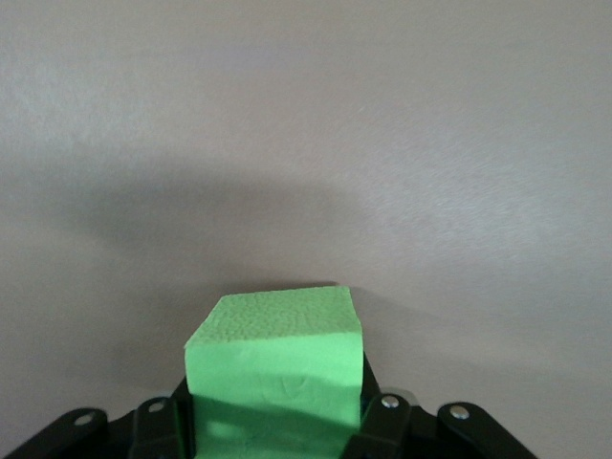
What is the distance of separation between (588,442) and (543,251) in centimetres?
10.1

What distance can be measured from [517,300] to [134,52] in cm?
21.7

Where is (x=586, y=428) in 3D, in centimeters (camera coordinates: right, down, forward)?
(14.0, 10.0, 18.5)

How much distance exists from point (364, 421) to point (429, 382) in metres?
0.094

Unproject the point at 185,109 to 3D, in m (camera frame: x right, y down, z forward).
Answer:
(-0.057, -0.057, 0.172)

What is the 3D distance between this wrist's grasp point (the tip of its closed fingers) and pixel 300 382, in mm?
48

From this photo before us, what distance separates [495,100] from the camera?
0.170 m

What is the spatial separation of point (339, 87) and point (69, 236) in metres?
0.148

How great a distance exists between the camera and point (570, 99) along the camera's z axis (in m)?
0.170

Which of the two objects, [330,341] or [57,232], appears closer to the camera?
[330,341]

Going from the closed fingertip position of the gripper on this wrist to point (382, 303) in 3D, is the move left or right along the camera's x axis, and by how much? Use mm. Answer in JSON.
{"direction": "right", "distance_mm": 47}

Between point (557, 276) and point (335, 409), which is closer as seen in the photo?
point (335, 409)

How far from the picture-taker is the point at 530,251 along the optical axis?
17.7cm

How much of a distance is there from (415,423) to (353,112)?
5.07 inches

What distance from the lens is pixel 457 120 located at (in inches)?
6.74

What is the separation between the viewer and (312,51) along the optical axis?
16.9 cm

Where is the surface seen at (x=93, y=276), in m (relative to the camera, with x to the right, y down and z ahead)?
(-0.106, 0.023, 0.180)

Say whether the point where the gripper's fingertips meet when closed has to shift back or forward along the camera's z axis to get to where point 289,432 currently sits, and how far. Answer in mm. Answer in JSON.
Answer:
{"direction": "back", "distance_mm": 45}

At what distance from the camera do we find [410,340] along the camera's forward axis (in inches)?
7.14

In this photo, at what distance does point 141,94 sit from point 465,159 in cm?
15.5

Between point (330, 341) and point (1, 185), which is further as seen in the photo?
point (1, 185)

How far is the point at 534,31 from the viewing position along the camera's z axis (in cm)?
16.7

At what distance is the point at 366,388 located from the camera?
124 mm

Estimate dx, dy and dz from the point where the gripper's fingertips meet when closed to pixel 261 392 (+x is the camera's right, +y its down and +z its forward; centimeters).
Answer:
(-0.4, -0.8, -4.6)

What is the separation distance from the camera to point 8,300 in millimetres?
182
